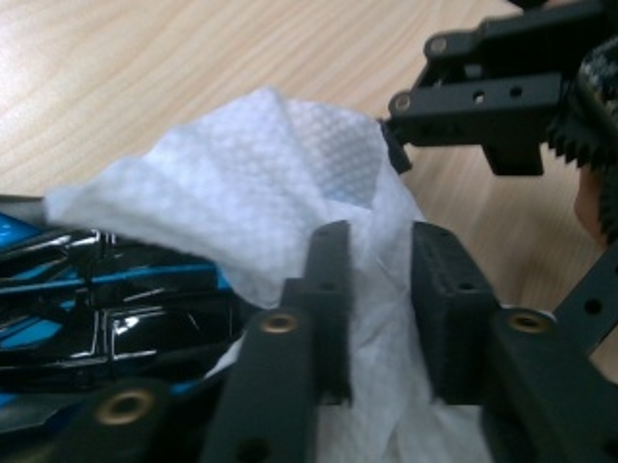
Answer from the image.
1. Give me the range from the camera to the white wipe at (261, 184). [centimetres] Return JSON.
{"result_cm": 10.0}
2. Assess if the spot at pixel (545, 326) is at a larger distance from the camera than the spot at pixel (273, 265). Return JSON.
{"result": false}
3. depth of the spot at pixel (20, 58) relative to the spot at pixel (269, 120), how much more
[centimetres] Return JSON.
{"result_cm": 6.9}
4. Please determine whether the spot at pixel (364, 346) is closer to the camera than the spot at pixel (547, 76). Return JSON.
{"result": true}
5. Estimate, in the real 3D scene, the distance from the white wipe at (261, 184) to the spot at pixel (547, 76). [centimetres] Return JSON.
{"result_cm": 8.1}
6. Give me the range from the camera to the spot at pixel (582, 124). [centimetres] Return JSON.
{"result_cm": 10.2}
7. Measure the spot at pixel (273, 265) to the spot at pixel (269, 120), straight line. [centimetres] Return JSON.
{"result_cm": 3.7}
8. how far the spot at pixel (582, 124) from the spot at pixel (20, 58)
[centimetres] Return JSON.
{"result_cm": 20.1}
